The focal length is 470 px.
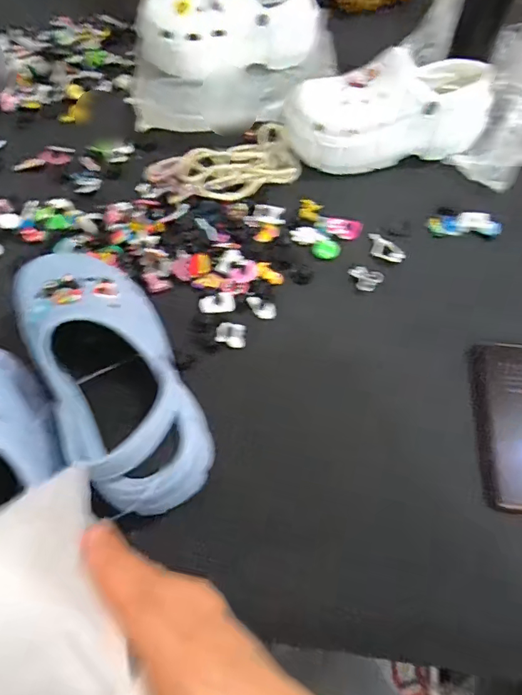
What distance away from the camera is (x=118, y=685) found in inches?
7.52

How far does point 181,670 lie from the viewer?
0.688 ft

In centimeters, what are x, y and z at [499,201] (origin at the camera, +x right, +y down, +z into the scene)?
(29.0, -17.7, 56.5)

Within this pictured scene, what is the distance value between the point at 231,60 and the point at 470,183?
0.384 m

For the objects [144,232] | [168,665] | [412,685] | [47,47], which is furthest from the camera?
[412,685]

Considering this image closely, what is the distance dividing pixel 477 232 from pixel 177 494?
44.9cm

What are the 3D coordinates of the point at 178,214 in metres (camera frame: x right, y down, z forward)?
(-0.100, -0.161, 0.563)

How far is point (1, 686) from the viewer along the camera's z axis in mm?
159

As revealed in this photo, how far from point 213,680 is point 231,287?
0.368m

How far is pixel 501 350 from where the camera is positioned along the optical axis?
46.0 centimetres

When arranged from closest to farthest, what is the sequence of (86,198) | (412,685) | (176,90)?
(86,198) → (176,90) → (412,685)

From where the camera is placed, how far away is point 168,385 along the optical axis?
1.194ft

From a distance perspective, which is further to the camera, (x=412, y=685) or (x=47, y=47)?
(x=412, y=685)

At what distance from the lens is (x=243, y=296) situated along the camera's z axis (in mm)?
504

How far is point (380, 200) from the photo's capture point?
0.602 meters

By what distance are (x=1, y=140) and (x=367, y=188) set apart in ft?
1.664

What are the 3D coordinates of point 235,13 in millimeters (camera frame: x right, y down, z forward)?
(-36, -461, 642)

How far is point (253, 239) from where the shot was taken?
545 millimetres

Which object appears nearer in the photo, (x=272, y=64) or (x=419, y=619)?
(x=419, y=619)

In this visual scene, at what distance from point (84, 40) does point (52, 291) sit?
568 mm

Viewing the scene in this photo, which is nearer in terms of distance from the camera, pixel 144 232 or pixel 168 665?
pixel 168 665

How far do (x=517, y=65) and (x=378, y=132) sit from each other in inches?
11.31

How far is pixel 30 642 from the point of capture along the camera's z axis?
16.4 cm
